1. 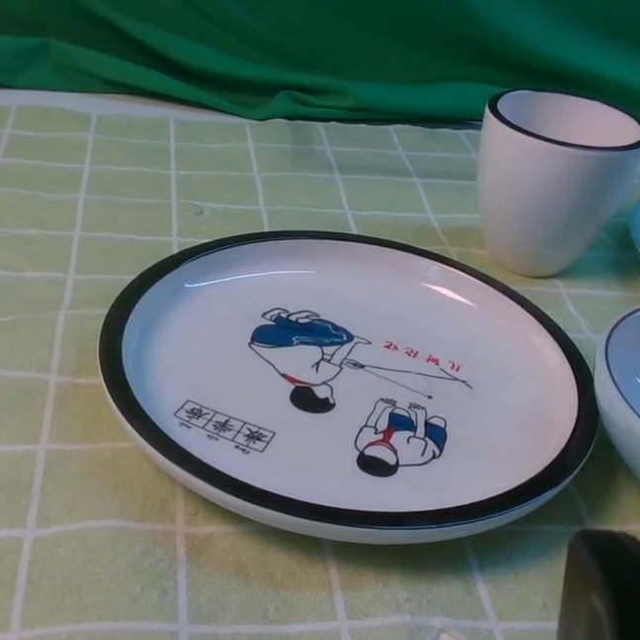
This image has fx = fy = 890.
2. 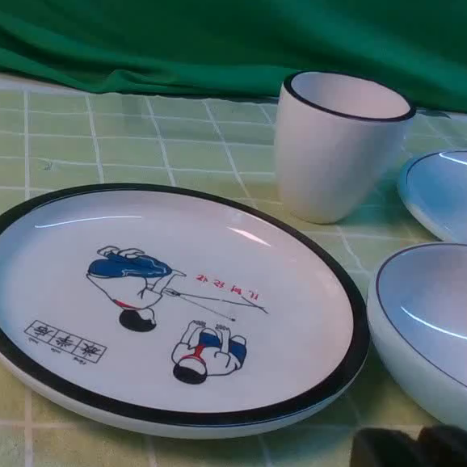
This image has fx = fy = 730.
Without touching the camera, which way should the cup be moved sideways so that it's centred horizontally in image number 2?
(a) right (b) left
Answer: b
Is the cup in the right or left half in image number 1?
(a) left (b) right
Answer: b
